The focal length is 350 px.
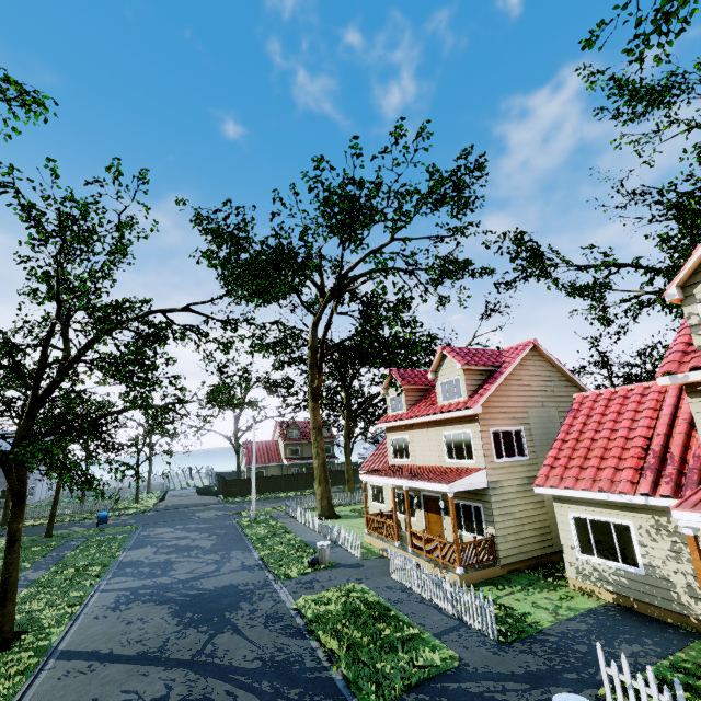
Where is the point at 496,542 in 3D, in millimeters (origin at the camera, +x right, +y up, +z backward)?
(5678, -7464, -13609)

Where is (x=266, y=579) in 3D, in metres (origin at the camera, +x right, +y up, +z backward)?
(-3.60, -9.85, -15.04)

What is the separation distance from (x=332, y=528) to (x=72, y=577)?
491 inches

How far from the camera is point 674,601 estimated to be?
9305mm

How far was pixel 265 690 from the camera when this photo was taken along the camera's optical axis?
8047mm

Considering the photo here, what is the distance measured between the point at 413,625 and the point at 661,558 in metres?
7.11

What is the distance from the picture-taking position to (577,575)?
38.1 feet

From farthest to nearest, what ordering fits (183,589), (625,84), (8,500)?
1. (8,500)
2. (625,84)
3. (183,589)

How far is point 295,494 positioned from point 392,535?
91.8 ft

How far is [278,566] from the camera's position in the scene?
16031 millimetres

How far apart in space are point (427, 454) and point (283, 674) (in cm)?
1115

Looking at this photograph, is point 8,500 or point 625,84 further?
point 8,500

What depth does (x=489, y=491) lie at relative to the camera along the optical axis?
14102mm

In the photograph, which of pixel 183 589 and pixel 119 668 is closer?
pixel 119 668

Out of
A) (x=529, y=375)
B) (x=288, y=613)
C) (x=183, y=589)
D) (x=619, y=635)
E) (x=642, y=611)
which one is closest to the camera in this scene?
(x=619, y=635)

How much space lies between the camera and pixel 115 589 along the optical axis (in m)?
14.9

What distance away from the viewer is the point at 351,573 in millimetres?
14812

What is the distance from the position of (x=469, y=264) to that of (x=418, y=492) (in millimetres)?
30590

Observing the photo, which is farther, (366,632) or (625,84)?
(625,84)

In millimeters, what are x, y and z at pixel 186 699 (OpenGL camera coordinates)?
(-3690, -7861, -7898)

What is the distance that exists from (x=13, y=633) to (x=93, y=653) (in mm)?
3094

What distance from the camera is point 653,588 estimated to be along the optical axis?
973 centimetres

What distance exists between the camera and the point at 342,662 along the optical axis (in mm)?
8828
